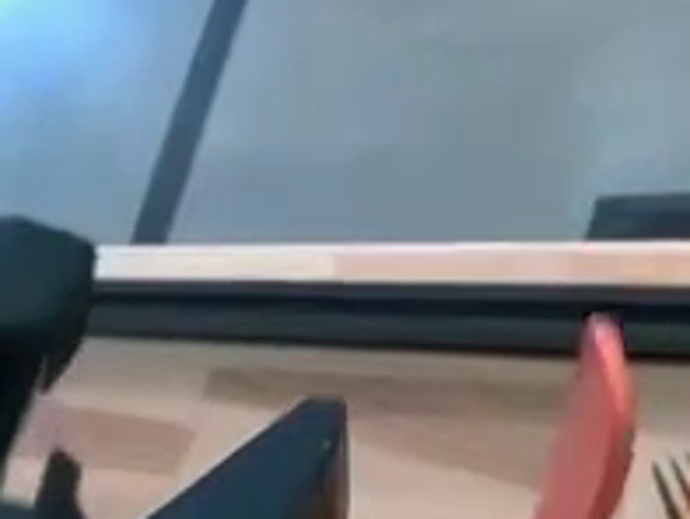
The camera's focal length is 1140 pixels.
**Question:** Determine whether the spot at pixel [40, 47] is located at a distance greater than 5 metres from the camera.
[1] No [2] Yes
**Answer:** 1

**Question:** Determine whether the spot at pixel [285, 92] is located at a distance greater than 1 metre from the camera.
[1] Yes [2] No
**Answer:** 1

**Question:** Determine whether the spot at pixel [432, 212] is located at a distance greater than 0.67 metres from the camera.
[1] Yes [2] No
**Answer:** 1

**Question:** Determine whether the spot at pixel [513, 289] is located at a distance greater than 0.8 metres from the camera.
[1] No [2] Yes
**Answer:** 1

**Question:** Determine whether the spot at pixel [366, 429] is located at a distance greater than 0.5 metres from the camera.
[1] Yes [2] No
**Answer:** 2

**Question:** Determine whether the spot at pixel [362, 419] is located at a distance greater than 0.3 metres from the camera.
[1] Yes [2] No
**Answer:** 1

